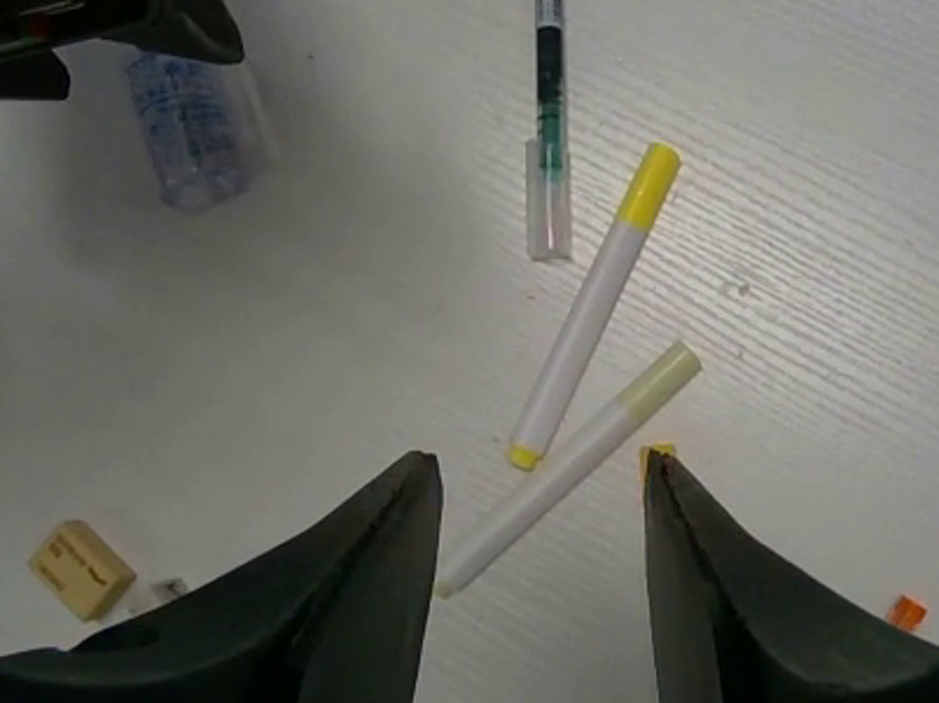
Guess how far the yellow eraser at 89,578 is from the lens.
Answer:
33.4 cm
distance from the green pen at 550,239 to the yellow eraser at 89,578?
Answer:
21.0 cm
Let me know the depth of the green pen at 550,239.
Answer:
32.7 cm
